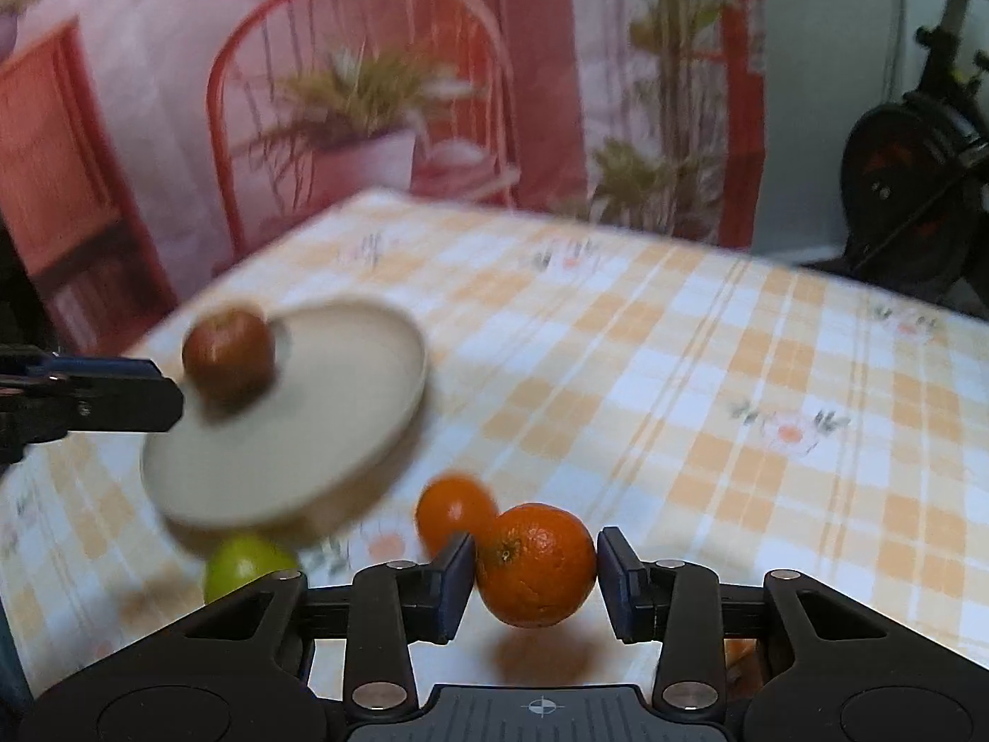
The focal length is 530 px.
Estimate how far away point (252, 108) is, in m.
0.51
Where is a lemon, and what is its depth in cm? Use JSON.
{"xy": [243, 557], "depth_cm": 18.6}
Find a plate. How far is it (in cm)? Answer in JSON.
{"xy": [346, 393], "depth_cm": 31.3}
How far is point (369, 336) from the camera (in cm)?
34.1
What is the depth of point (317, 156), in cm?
59.4
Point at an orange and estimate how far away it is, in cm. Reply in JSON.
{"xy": [538, 553], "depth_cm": 13.4}
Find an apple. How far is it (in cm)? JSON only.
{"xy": [228, 349], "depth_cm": 29.1}
